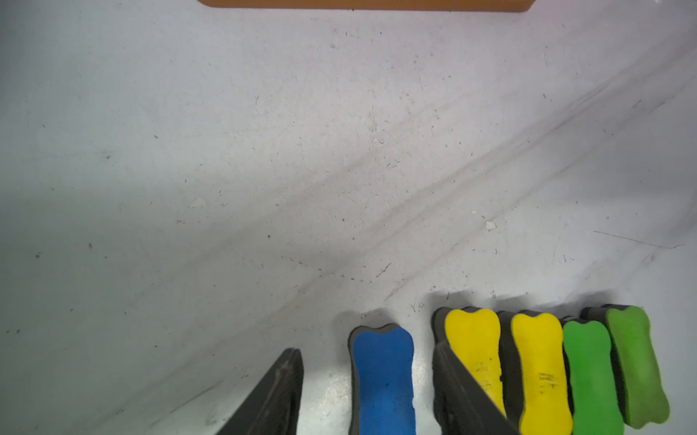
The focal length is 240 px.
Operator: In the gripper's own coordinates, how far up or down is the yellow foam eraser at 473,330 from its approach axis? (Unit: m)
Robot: The gripper should go 0.035 m down.
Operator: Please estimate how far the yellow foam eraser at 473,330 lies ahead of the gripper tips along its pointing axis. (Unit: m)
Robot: About 0.041 m.
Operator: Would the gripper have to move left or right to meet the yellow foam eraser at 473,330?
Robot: My answer: right.
